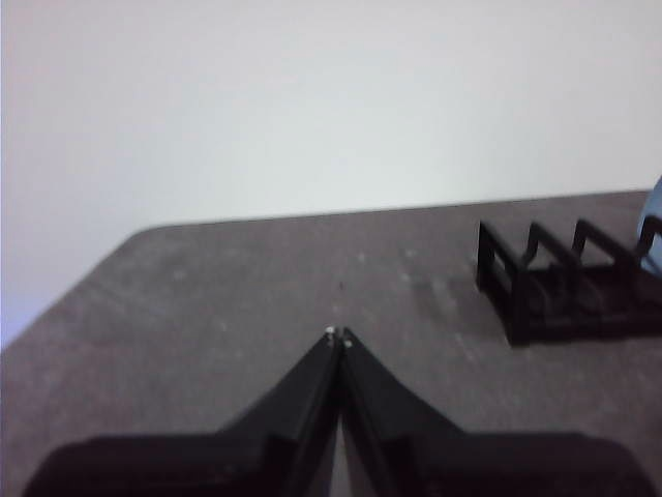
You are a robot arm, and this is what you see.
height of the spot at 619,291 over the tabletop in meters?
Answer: 0.017
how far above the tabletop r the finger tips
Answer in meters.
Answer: 0.180
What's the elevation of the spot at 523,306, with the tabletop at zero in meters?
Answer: 0.034
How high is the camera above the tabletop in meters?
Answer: 0.256
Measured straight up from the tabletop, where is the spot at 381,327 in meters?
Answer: 0.000
